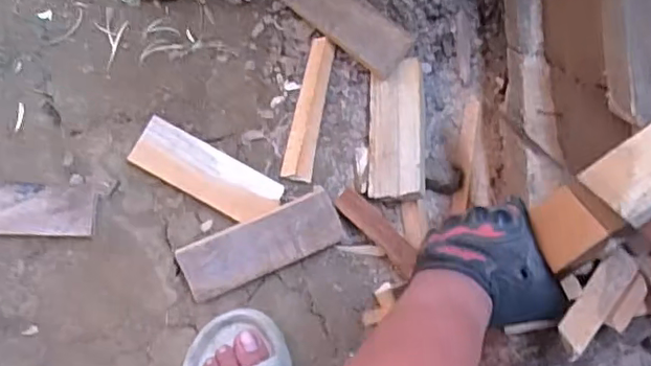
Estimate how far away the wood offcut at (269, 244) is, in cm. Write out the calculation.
Edges: (185, 279), (337, 212)
True size ~ 18.2 cm
Size in the image = sqrt((337 - 185)**2 + (279 - 212)**2) = 166 px
Focal length ~ 610 px
Distance = focal length * true size / size in the image = 610 * 18.2 / 166 = 66.9 cm
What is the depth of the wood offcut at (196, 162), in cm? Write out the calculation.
Edges: (140, 134), (274, 208)
True size ~ 17.7 cm
Size in the image = sqrt((274 - 140)**2 + (208 - 134)**2) = 153 px
Distance = focal length * true size / size in the image = 610 * 17.7 / 153 = 70.6 cm
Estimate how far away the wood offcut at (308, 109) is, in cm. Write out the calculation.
Edges: (321, 37), (295, 180)
True size ~ 17.4 cm
Size in the image = sqrt((321 - 295)**2 + (180 - 37)**2) = 145 px
Distance = focal length * true size / size in the image = 610 * 17.4 / 145 = 73.2 cm
